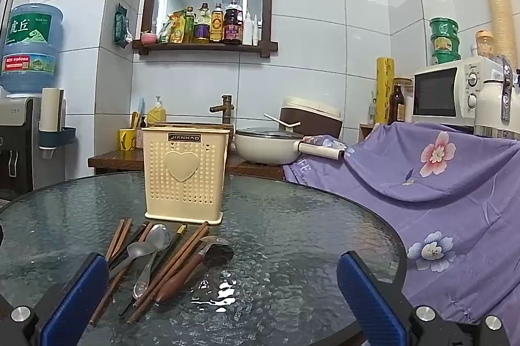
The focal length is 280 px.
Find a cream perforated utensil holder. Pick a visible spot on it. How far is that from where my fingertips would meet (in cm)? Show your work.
Where the fingertips would meet: pixel (223, 248), depth ~ 12.9 cm
Cream perforated utensil holder: pixel (184, 159), depth ~ 45.4 cm
Forward = object depth - fingertip depth = 45.4 - 12.9 = 32.5 cm
Right of the fingertips ~ -6.0 cm
Down from the fingertips ~ -5.5 cm
Total distance = sqrt(forward**2 + right**2 + down**2) = sqrt(32.5**2 + (-6.0)**2 + (-5.5)**2) = 33.5 cm
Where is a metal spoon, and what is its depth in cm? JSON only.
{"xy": [161, 238], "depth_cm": 37.3}
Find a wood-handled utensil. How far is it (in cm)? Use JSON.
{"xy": [171, 288], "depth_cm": 26.8}
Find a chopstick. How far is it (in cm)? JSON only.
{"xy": [174, 265], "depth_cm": 32.6}
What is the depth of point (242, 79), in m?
1.451
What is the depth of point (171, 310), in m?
0.247
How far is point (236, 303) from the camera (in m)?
0.267
